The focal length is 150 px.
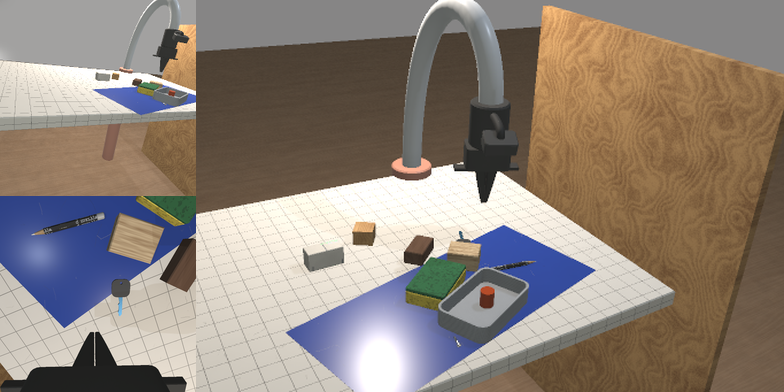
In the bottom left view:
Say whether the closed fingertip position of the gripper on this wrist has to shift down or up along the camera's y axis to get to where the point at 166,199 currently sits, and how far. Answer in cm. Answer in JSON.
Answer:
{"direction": "up", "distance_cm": 14.8}

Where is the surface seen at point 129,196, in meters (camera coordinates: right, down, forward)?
(0.040, -0.122, 0.185)

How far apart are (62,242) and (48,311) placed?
0.106m

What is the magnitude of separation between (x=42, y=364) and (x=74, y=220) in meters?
0.241

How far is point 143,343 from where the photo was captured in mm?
256

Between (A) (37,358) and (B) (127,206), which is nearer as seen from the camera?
(B) (127,206)

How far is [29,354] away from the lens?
0.257 m

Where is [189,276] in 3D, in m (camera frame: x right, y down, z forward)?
(0.119, -0.023, 0.194)

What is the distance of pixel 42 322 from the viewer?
0.237 m

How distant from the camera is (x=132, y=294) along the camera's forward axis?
0.744 feet

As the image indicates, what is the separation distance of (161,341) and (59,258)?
0.216 m

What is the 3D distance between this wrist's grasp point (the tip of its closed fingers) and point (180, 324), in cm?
16.1

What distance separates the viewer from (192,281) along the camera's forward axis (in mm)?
196

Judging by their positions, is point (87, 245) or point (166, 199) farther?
point (87, 245)

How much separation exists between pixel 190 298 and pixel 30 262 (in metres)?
0.246

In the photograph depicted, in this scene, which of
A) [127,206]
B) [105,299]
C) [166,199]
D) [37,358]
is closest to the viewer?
[166,199]

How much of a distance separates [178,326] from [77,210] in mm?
235

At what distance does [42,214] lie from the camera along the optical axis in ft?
0.620

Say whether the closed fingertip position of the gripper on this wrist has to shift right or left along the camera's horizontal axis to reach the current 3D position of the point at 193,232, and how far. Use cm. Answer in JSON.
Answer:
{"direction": "right", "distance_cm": 13.3}

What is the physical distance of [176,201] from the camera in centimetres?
16.2

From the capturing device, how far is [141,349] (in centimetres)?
25.9

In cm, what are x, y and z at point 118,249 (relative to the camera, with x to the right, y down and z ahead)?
(2.4, -5.2, 17.3)

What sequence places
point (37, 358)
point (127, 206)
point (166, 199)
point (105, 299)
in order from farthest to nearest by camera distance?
point (37, 358), point (105, 299), point (127, 206), point (166, 199)

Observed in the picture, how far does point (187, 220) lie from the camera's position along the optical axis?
0.553 feet

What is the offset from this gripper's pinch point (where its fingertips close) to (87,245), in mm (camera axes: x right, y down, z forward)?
(-11, -112, 34)

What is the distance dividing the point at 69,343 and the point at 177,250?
8.60 inches
